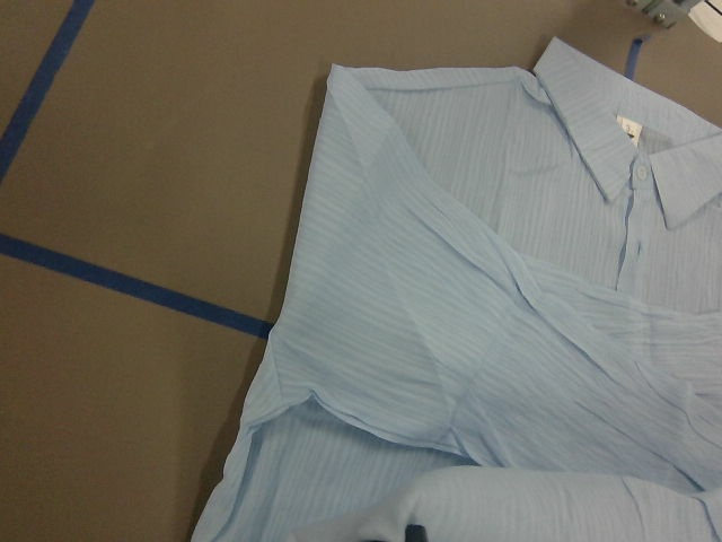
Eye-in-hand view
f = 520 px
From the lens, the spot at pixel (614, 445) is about 0.374m away.
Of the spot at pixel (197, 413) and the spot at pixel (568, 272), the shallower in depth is the spot at pixel (197, 413).
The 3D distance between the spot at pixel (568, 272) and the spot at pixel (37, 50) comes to 0.377m.
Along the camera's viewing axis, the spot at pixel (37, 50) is 0.301m out.
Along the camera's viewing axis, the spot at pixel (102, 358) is 0.281m out.
